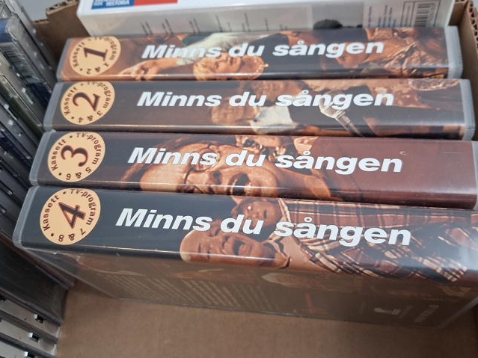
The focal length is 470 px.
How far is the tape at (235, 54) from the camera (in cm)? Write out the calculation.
Edge pixels: (61, 57), (460, 51)
Actual span: about 24.9 cm
Span in the image = sqrt((460 - 61)^2 + (57 - 51)^2) = 399 px
Depth = focal length * actual span / span in the image = 470 * 24.9 / 399 = 29.3 cm
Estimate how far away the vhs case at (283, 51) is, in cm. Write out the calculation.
Edge pixels: (60, 59), (459, 51)
Actual span: about 24.9 cm
Span in the image = sqrt((459 - 60)^2 + (59 - 51)^2) = 399 px
Depth = focal length * actual span / span in the image = 470 * 24.9 / 399 = 29.3 cm
